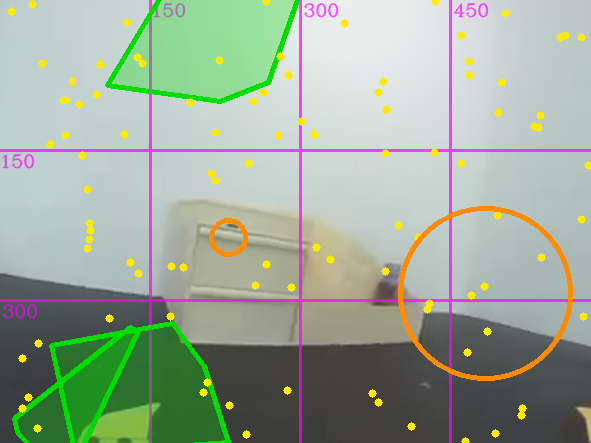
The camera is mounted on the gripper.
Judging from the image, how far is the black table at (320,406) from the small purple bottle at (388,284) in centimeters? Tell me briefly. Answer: Around 30.0cm, point to point.
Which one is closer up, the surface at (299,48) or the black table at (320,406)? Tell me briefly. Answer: It looks like the black table at (320,406) is nearer.
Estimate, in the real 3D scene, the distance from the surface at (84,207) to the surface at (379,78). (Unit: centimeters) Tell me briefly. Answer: approx 59.9cm
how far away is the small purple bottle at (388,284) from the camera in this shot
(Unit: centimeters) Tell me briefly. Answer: It's 51.8cm away.
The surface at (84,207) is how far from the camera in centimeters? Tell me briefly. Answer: Roughly 47.3cm.
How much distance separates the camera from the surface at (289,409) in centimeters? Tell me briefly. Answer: It's roughly 23.8cm from the lens.
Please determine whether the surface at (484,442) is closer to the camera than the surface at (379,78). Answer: yes
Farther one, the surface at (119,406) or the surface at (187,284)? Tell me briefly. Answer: The surface at (187,284), it's more distant.
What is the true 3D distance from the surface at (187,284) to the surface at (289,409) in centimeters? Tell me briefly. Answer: 16.9cm or so.
